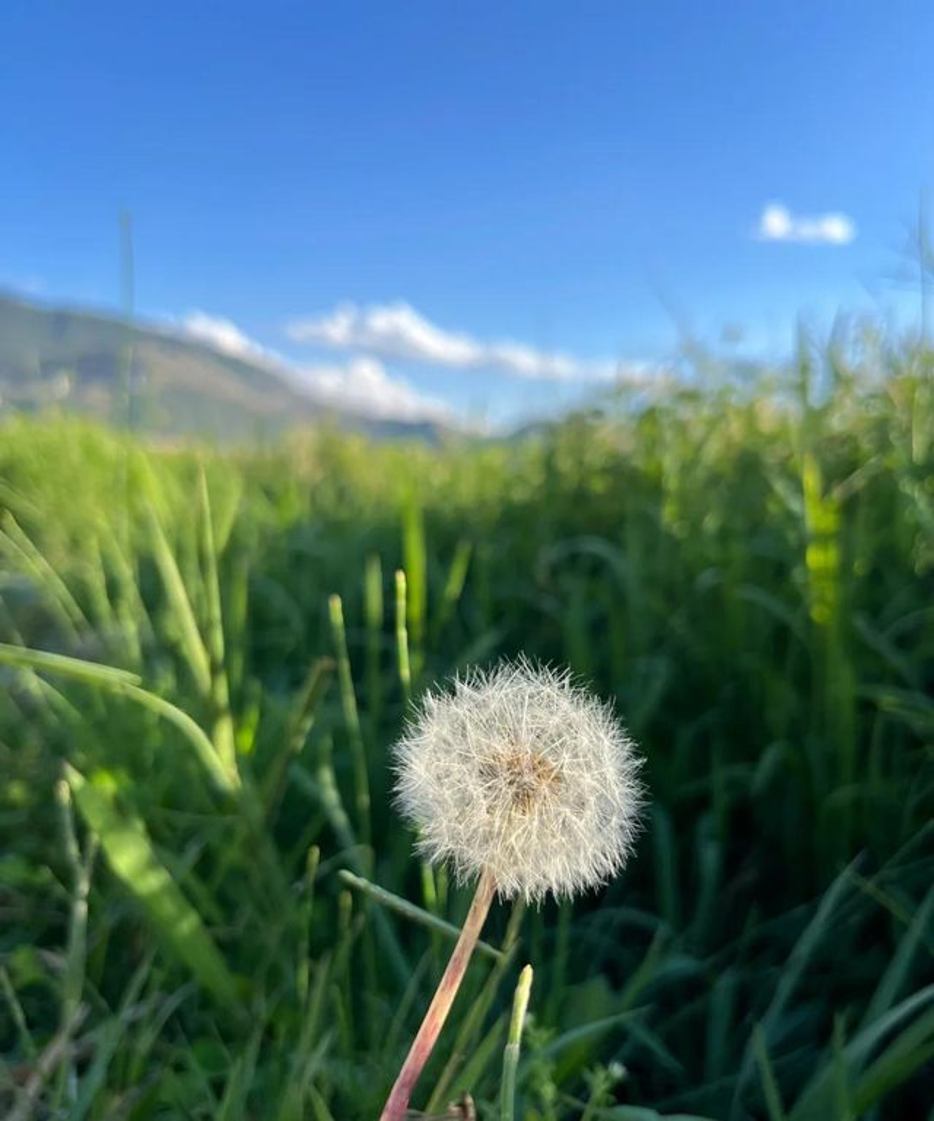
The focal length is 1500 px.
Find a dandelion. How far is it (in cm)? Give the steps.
Position in the image: (514, 803)
Edge pixels: (396, 1118), (558, 672)
Span in the image = sqrt((558 - 396)**2 + (1118 - 672)**2) = 475 px
Actual span ~ 8.1 cm
Depth = focal length * actual span / span in the image = 1500 * 8.1 / 475 = 25.6 cm
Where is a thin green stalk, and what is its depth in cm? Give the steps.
Position in the image: (349, 715)
Edge pixels: (334, 596), (367, 844)
Span in the image = sqrt((367 - 334)**2 + (844 - 596)**2) = 250 px
Actual span ~ 6.5 cm
Depth = focal length * actual span / span in the image = 1500 * 6.5 / 250 = 39.0 cm
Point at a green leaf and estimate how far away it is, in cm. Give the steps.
Position in the image: (151, 882)
Edge pixels: (66, 765), (232, 1004)
Span in the image = sqrt((232 - 66)**2 + (1004 - 765)**2) = 291 px
Actual span ~ 7.3 cm
Depth = focal length * actual span / span in the image = 1500 * 7.3 / 291 = 37.6 cm
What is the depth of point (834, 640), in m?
0.46
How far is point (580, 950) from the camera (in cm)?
41.2
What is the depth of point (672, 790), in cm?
47.4
